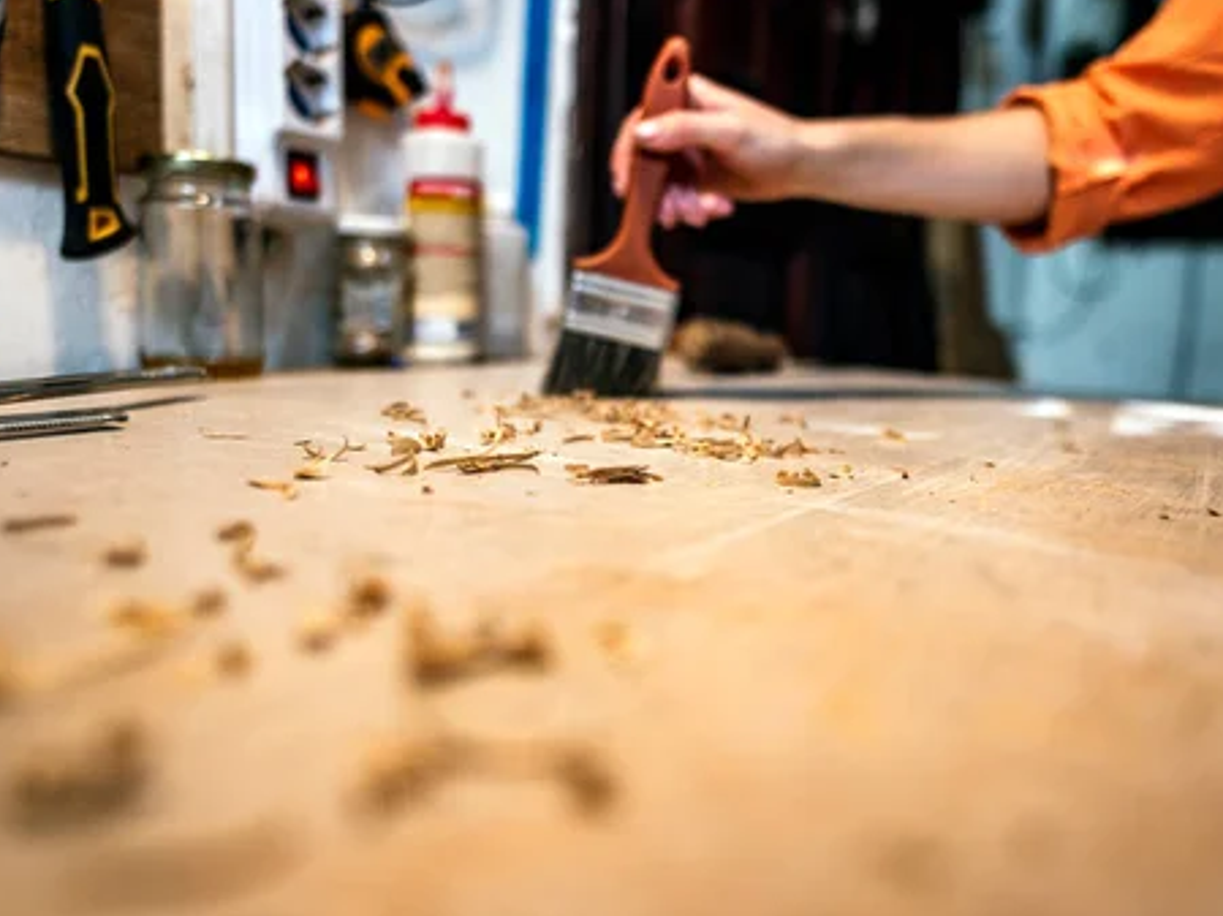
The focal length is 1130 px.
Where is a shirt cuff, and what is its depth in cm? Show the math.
Location: (1072, 167)
Edge pixels: (1069, 243), (1074, 80)
Span in the image = √((1074 − 1069)² + (243 − 80)²) = 163 px
Actual span ≈ 10.7 cm
Distance from the camera = focal length × actual span ÷ span in the image = 1130 × 10.7 ÷ 163 = 74.2 cm
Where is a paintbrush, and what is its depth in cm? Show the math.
Location: (626, 273)
Edge pixels: (599, 395), (680, 39)
Span in the image = √((680 − 599)² + (395 − 39)²) = 365 px
Actual span ≈ 21.6 cm
Distance from the camera = focal length × actual span ÷ span in the image = 1130 × 21.6 ÷ 365 = 66.9 cm
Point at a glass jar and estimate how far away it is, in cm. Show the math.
Location: (199, 267)
Edge pixels: (194, 153), (216, 376)
Span in the image = √((216 − 194)² + (376 − 153)²) = 224 px
Actual span ≈ 13.8 cm
Distance from the camera = focal length × actual span ÷ span in the image = 1130 × 13.8 ÷ 224 = 69.6 cm
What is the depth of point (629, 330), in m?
0.664
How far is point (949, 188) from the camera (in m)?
0.752
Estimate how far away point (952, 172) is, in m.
0.746
